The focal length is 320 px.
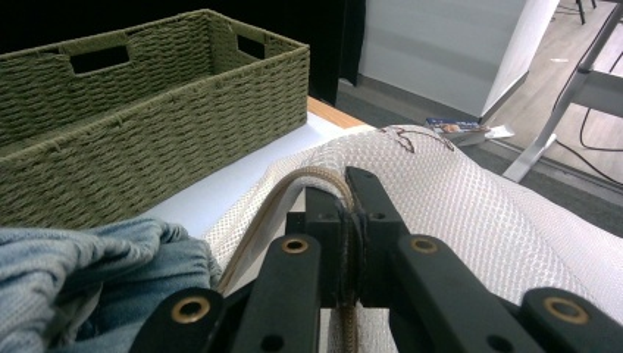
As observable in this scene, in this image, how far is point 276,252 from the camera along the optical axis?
0.230 ft

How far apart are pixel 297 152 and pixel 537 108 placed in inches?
71.77

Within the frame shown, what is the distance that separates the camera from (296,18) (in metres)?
1.228

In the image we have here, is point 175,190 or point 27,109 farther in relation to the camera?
point 27,109

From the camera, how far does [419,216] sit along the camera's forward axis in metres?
0.196

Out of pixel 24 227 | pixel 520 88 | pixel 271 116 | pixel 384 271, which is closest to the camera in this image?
pixel 384 271

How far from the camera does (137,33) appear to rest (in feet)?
1.573

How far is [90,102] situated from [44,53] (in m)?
0.082

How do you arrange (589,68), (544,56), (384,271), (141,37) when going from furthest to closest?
(544,56)
(589,68)
(141,37)
(384,271)

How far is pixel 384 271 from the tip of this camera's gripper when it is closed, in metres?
0.037

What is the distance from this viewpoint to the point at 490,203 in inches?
8.16

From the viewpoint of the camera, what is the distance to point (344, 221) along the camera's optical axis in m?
0.089

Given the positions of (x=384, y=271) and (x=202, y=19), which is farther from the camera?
(x=202, y=19)

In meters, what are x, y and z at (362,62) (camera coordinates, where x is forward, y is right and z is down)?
(1.822, 0.297, -0.656)

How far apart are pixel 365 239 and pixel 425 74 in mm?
1719

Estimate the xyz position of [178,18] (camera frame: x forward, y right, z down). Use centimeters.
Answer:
(51.1, -21.2, -25.6)

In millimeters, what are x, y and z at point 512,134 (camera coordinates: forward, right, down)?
(1515, 965, -204)

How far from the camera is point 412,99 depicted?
5.670ft

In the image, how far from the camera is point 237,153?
16.23 inches

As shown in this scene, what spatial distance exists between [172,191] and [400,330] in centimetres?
34.4

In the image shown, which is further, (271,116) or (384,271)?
(271,116)

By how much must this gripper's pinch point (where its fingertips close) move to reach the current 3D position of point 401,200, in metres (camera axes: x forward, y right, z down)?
(0.082, 0.047, 0.006)

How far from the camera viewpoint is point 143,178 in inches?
13.08

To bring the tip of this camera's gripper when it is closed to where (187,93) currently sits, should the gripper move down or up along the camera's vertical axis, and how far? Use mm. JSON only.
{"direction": "up", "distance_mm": 93}

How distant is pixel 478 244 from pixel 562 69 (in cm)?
254.4

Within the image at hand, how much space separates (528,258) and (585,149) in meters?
1.700

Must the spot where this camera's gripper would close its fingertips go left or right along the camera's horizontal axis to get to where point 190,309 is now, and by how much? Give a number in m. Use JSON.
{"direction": "left", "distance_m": 0.031}
